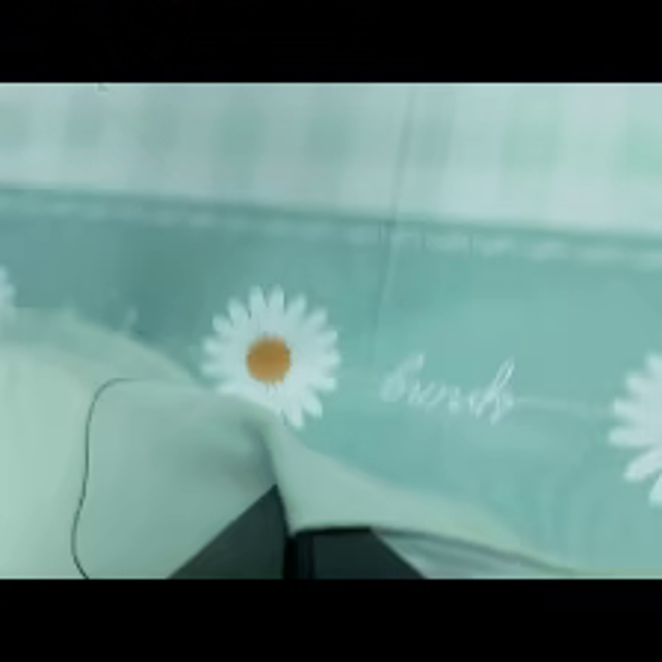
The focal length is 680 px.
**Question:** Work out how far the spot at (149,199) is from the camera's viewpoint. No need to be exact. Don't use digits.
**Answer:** Twenty-three inches.

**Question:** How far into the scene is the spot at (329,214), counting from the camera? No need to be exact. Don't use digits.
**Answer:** Twenty-two inches.

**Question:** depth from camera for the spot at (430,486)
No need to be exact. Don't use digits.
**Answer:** Twenty inches.

